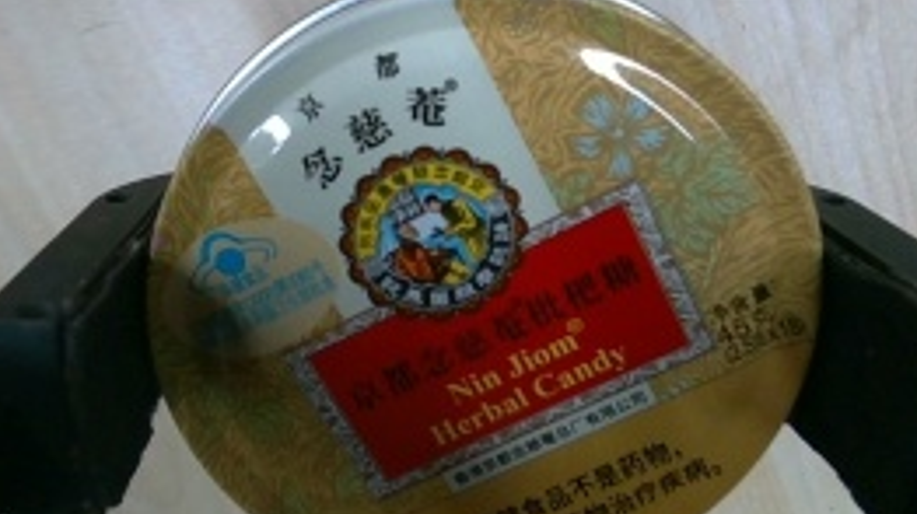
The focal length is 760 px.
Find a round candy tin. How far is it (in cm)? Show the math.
Location: (484, 281)
Endpoints: (152, 277), (817, 277)
Size in pixels = 817 - 152 = 665 px
True size ~ 6.2 cm
Distance from the camera = focal length * true size / size in pixels = 760 * 6.2 / 665 = 7.1 cm
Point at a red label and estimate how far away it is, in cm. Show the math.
Location: (435, 379)
Endpoints: (350, 421), (655, 273)
Size in pixels = sqrt((655 - 350)**2 + (421 - 273)**2) = 339 px
True size ~ 3.2 cm
Distance from the camera = focal length * true size / size in pixels = 760 * 3.2 / 339 = 7.2 cm
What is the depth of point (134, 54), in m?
0.14
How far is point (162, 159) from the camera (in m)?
0.15
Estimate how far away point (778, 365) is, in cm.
7.2
